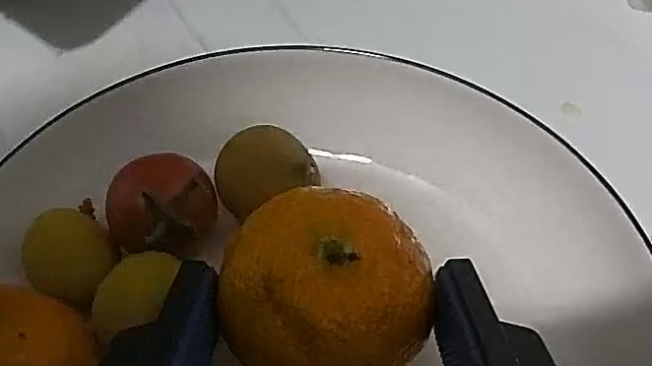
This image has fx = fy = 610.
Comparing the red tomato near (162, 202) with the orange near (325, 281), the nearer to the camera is the orange.
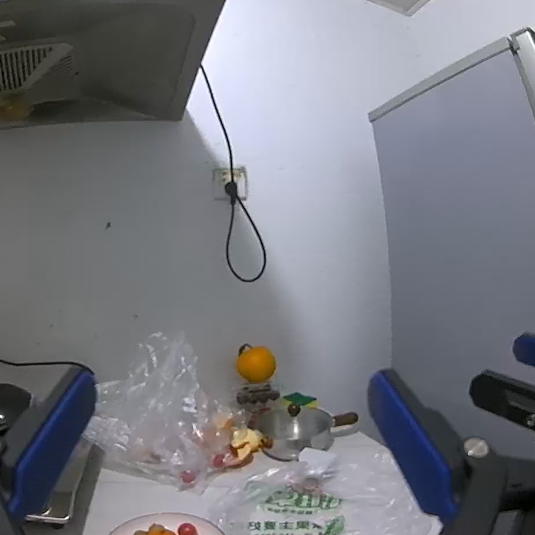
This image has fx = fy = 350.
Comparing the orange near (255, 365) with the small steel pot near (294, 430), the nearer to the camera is the small steel pot.
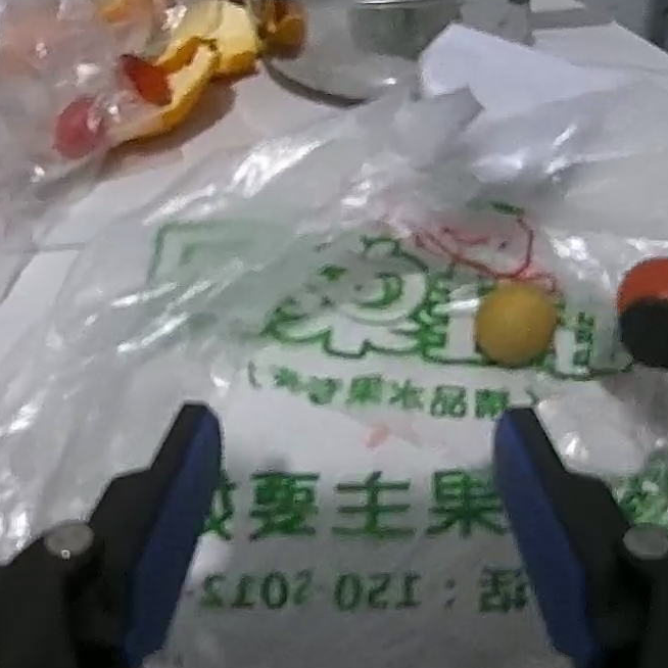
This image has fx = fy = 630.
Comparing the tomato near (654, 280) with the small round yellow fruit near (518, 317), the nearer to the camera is the tomato.
